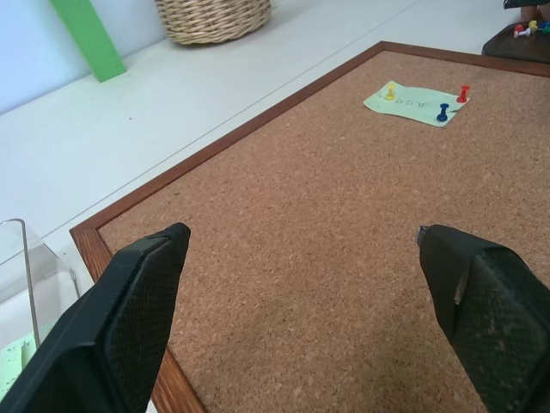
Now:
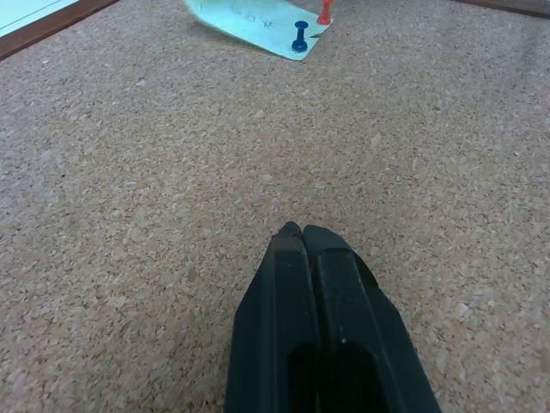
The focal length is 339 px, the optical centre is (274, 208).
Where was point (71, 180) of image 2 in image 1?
[311, 185]
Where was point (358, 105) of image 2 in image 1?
[478, 155]
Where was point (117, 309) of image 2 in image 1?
[339, 240]
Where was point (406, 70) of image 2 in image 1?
[518, 134]
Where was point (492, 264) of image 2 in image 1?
out of view
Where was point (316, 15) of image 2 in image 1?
[456, 96]
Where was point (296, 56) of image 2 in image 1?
[439, 124]
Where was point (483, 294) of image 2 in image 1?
[540, 258]
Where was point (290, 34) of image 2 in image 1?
[436, 111]
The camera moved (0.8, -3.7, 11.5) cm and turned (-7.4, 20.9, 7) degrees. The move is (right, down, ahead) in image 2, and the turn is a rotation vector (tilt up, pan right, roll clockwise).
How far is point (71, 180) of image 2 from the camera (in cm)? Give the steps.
Match in image 1: (311, 185)
Lens distortion: small
Corrected for the turn = (311, 185) rotated by (7.4, -20.9, -7) degrees = (179, 142)
Shift in x = 179 - 71 = 108 px
Pixels from centre = 179 - 274 = -95 px
Depth = (focal length · move right - pixels from centre · move ahead) / shift = (339 · 0.8 - (-95) · 11.5) / 108 = (271.2 - (-1092.5)) / 108 = 1363.7 / 108 = 12.6 cm
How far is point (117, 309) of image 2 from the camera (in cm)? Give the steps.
Match in image 1: (339, 240)
Lens distortion: small
Corrected for the turn = (339, 240) rotated by (7.4, -20.9, -7) degrees = (215, 195)
Shift in y = 195 - 309 = -114 px
Pixels from centre = 195 - 208 = -13 px
Depth = (focal length · move down - pixels from centre · move ahead) / shift = (339 · (-3.7) - (-13) · 11.5) / (-114) = (-1254.3 - (-149.5)) / (-114) = -1104.8 / (-114) = 9.7 cm
